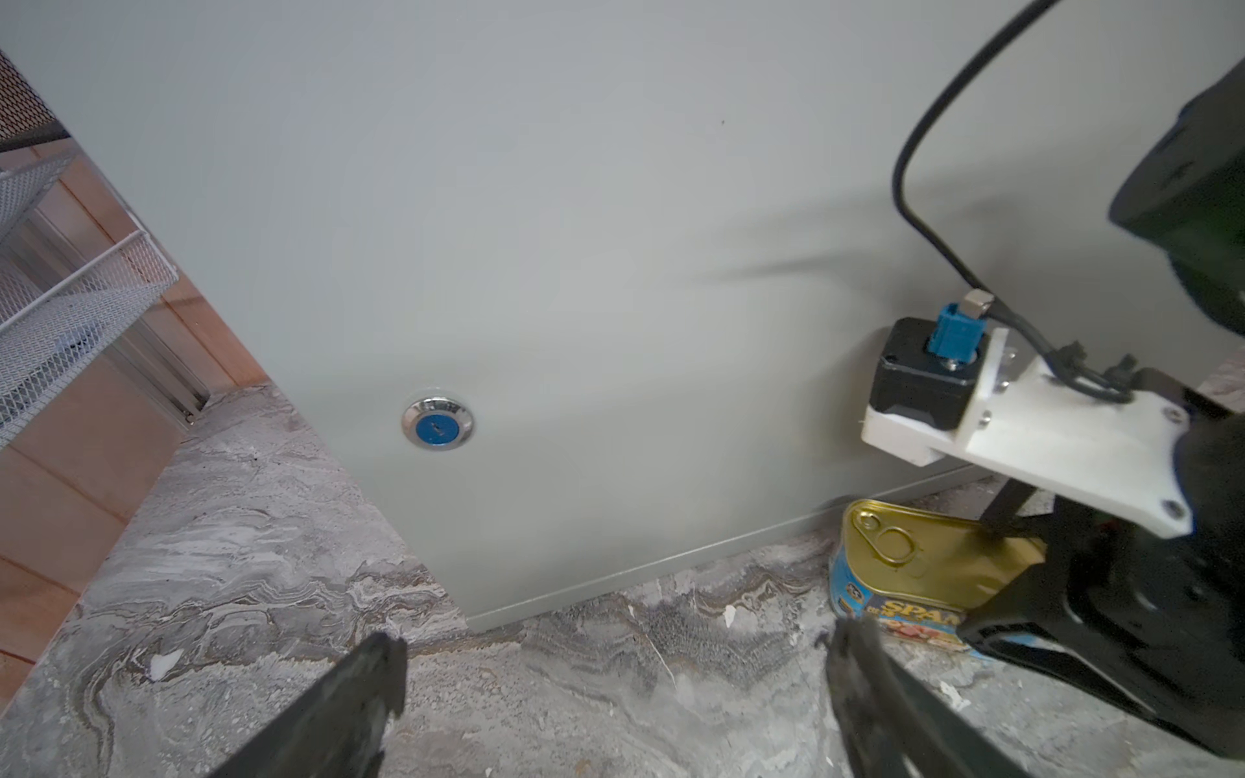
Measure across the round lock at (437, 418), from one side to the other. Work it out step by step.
Physical span ≈ 2.1 cm
Edges: (437, 396), (437, 450)
Span in pixels = 450 - 396 = 54 px
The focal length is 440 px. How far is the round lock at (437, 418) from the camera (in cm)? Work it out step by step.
Depth = focal length × physical span / span in pixels = 440 × 2.1 / 54 = 17.1 cm
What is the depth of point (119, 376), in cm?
46.5
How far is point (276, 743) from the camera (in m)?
0.064
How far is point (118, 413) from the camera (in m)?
0.459
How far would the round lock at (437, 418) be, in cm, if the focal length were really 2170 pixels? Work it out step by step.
Depth = focal length × physical span / span in pixels = 2170 × 2.1 / 54 = 84.4 cm
